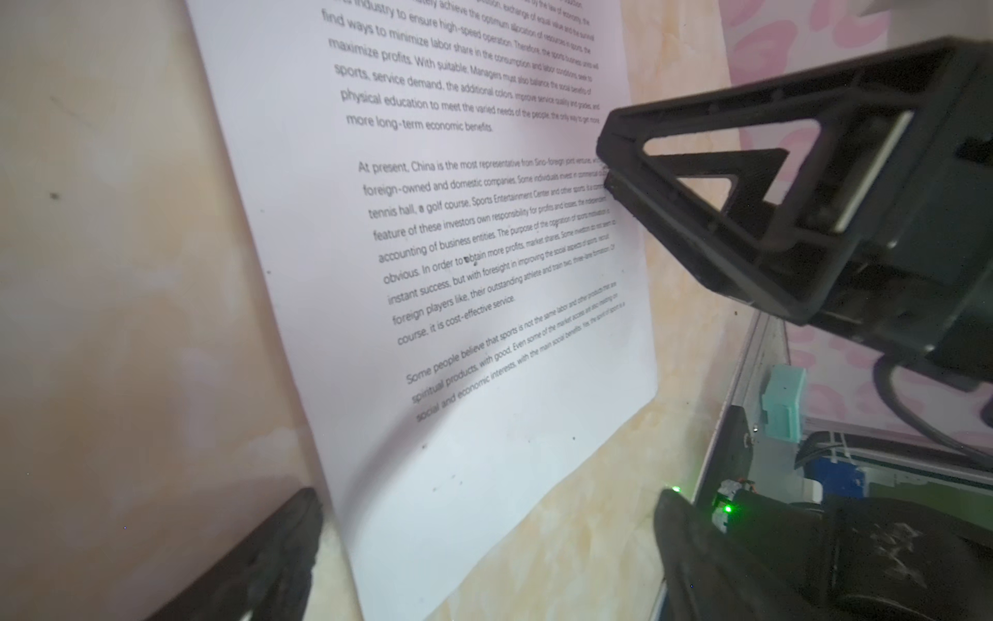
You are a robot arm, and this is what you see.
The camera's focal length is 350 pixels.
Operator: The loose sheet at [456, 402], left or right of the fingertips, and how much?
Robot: Left 0.010 meters
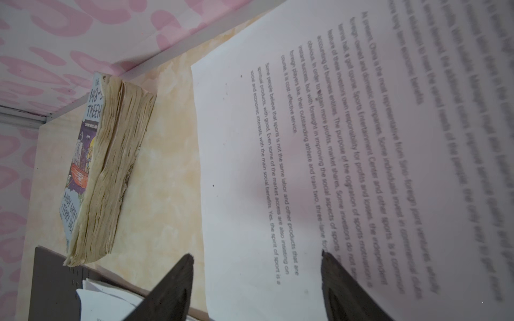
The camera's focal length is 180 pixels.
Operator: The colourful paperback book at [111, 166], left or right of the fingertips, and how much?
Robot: Left 0.152 meters
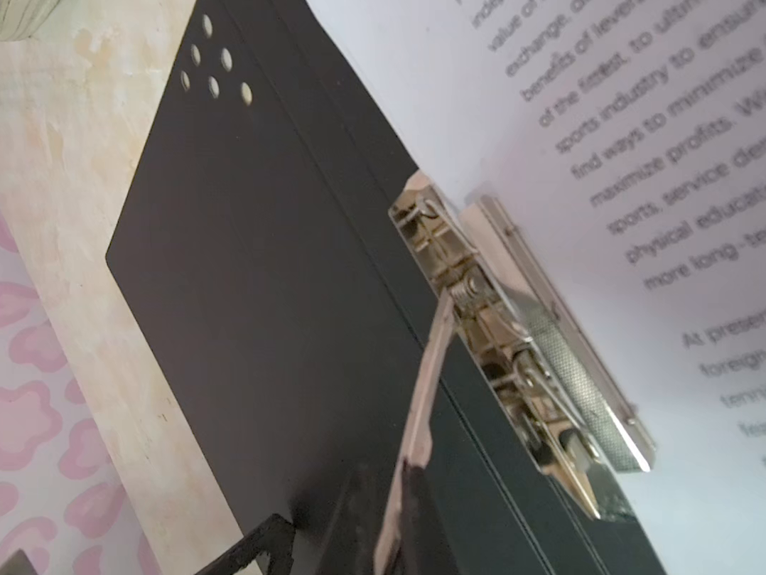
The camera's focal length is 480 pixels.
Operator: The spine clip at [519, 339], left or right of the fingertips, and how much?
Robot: Right 0.035 meters
